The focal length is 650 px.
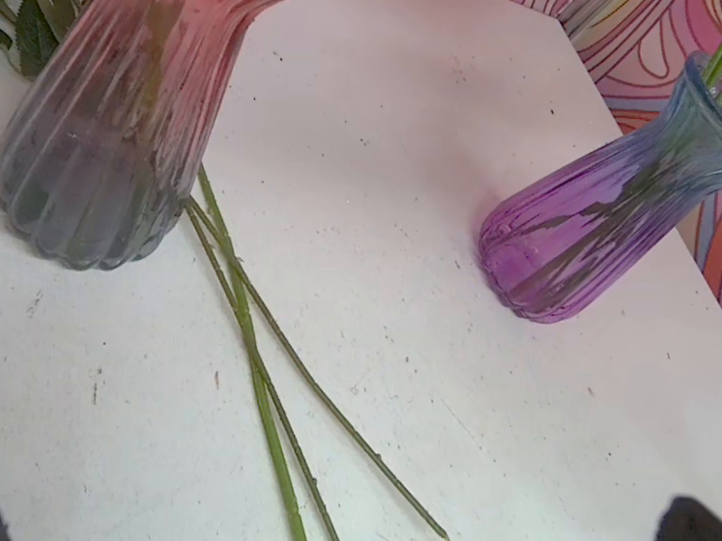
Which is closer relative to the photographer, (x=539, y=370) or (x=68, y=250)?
(x=68, y=250)

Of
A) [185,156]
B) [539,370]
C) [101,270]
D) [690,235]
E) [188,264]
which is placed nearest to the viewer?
[185,156]

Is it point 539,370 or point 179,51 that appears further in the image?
point 539,370

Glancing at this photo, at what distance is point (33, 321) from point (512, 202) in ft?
1.27

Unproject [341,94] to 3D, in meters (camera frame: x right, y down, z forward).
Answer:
(-0.018, -0.151, 0.571)

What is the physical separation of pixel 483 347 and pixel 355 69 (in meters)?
0.26

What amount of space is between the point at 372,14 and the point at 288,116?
8.69 inches

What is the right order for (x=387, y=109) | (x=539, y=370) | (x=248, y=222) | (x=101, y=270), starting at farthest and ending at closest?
(x=387, y=109) > (x=539, y=370) > (x=248, y=222) > (x=101, y=270)

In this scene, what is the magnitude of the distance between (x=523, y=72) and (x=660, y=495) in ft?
1.52

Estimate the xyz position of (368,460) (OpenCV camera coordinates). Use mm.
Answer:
(3, 105, 416)

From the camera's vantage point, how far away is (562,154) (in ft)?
2.49

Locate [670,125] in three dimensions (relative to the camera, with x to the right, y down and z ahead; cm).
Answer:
(20.9, -9.5, 44.5)

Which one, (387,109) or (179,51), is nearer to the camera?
(179,51)

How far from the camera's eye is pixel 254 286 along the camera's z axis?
0.42 metres

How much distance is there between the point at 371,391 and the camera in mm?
440

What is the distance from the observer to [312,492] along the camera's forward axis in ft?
1.26

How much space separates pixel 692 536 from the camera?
0.307 ft

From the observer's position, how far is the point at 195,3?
0.763ft

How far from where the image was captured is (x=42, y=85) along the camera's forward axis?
0.29 m

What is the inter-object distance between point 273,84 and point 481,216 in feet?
0.73

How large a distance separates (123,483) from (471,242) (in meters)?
0.35

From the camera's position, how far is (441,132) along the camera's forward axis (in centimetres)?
63.5

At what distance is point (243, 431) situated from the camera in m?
0.38
